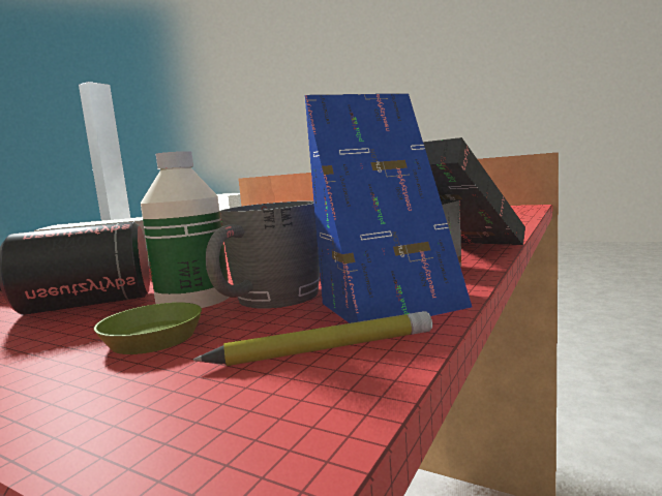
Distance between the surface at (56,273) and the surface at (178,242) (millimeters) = 112
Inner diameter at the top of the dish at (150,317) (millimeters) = 68
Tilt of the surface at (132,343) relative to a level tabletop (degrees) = 64
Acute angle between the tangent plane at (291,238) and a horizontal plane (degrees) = 88
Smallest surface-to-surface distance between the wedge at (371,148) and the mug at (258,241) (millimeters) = 11
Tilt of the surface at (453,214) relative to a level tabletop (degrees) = 90
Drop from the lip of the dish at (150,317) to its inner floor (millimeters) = 12
